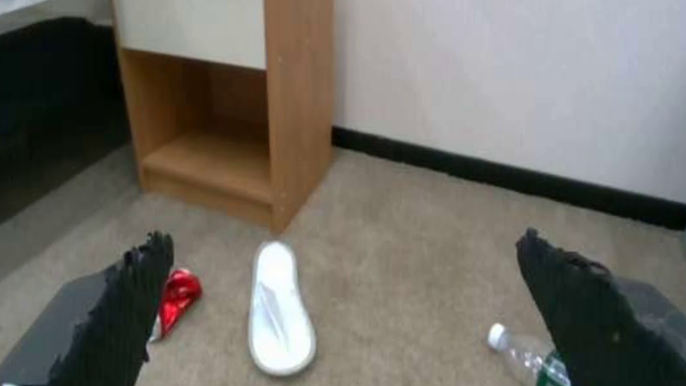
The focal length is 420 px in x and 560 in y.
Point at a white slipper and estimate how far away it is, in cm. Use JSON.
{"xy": [282, 334], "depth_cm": 67.4}
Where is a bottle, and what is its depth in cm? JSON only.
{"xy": [536, 364], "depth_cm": 62.1}
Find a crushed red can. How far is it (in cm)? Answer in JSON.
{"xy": [181, 289], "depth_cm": 74.9}
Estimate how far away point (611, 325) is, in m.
0.09
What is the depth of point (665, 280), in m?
0.81
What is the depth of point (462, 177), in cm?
107.9
